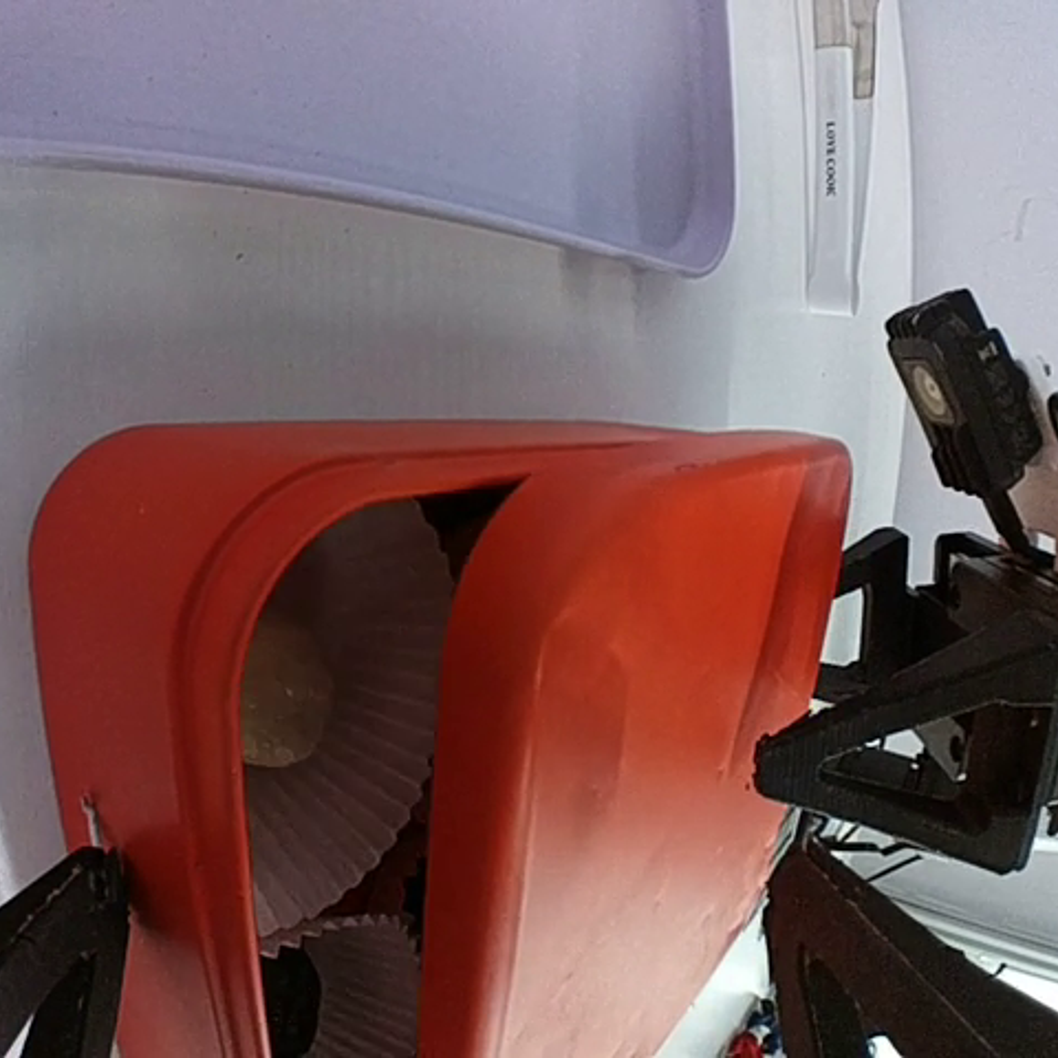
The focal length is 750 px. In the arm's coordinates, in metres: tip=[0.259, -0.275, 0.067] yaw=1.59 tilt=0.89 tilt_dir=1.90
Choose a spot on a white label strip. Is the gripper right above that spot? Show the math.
White label strip: pixel (836, 155)
Going straight down, the gripper lands at: (446, 904)
Gap right in the picture ≈ 0.331 m
Gap up in the picture ≈ 0.187 m
Picture right, in the arm's axes = (cos(yaw), sin(yaw)) = (cos(1.59), sin(1.59)) = (-0.019, 1.000)
Picture up, in the arm's axes = (-sin(yaw), cos(yaw)) = (-1.000, -0.019)
Move = gap right · picture right + gap up · picture up = 0.331 · (-0.019, 1.000) + 0.187 · (-1.000, -0.019) = (-0.193, 0.327) m
Goal = tip + move = (0.259, -0.275) + (-0.193, 0.327) = (0.066, 0.052) m
Distance to move = √((-0.193)² + 0.327²) = 0.380 m
Lined up (within 0.02 m)? 0.380 ≥ 0.02, so no
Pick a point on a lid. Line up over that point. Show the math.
Lid: pixel (646, 728)
Going straight down, the gripper lands at: (446, 904)
Gap right in the picture ≈ 0.038 m
Gap up in the picture ≈ 0.015 m
Picture right, in the arm's axes = (cos(yaw), sin(yaw)) = (cos(1.59), sin(1.59)) = (-0.019, 1.000)
Picture up, in the arm's axes = (-sin(yaw), cos(yaw)) = (-1.000, -0.019)
Move = gap right · picture right + gap up · picture up = 0.038 · (-0.019, 1.000) + 0.015 · (-1.000, -0.019) = (-0.016, 0.038) m
Goal = tip + move = (0.259, -0.275) + (-0.016, 0.038) = (0.243, -0.237) m
Distance to move = √((-0.016)² + 0.038²) = 0.041 m
Lined up before the move (within 0.02 m)? 0.041 ≥ 0.02, so no
